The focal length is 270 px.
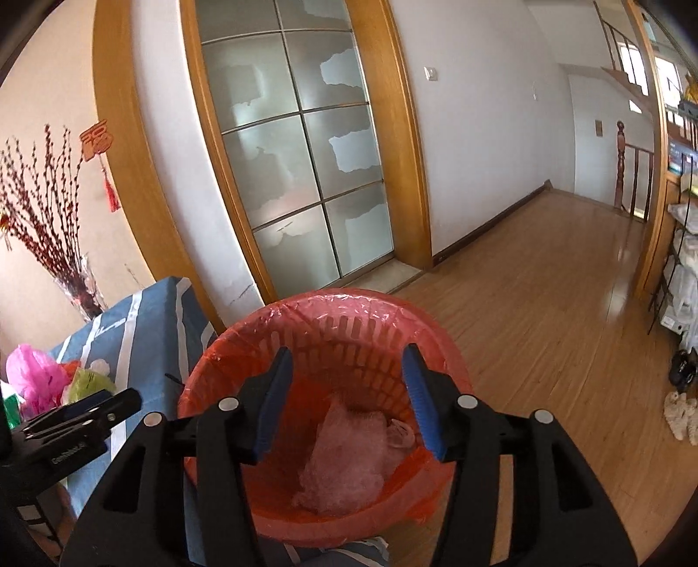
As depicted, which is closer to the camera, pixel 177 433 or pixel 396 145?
pixel 177 433

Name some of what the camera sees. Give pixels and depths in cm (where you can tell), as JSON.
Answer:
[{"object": "white plastic bag", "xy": [398, 435], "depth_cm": 34.8}, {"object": "stair rail", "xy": [622, 161]}, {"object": "red plastic basket", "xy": [331, 305], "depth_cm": 33.7}, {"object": "glass sliding door", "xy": [296, 143]}]

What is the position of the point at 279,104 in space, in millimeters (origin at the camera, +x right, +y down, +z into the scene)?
(-339, -882, 1081)

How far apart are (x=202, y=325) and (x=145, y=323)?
0.21 m

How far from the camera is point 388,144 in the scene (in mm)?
1392

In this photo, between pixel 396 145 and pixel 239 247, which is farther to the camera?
pixel 396 145

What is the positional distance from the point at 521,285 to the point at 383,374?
140.9 cm

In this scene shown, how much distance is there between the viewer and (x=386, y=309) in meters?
0.30

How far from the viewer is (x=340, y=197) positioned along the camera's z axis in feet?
4.85

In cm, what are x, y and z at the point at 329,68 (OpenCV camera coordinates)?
(-10.3, -117.5, 111.9)

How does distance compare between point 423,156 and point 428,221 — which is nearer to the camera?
point 423,156

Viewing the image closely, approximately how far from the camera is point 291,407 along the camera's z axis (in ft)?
1.18

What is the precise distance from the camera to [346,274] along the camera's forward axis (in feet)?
5.63

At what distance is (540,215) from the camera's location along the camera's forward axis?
2.10 metres

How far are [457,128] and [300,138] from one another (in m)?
0.99

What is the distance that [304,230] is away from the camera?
4.698 feet

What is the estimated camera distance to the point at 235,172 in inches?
43.65

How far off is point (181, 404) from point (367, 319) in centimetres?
23.7
